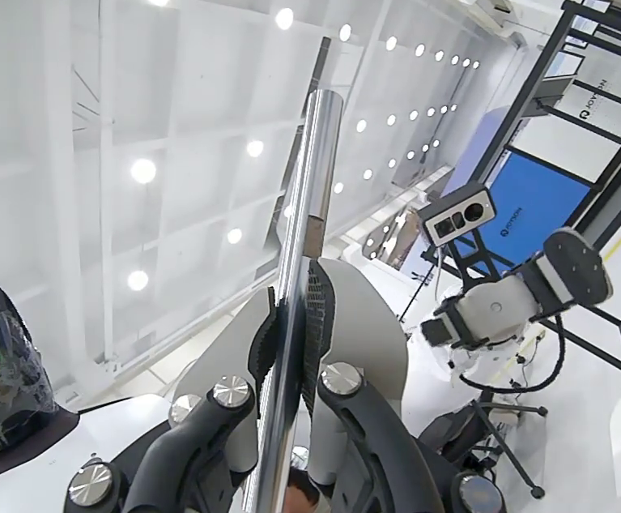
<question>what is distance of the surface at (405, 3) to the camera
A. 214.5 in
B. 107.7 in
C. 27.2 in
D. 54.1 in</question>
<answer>A</answer>
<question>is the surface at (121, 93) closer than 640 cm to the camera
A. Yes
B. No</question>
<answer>A</answer>
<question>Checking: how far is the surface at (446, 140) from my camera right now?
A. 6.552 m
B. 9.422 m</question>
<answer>A</answer>
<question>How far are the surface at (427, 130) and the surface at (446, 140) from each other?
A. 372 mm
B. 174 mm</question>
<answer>A</answer>
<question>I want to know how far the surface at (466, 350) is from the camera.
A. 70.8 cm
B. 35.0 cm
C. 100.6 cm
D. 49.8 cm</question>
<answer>B</answer>
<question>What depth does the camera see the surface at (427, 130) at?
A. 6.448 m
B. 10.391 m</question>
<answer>A</answer>
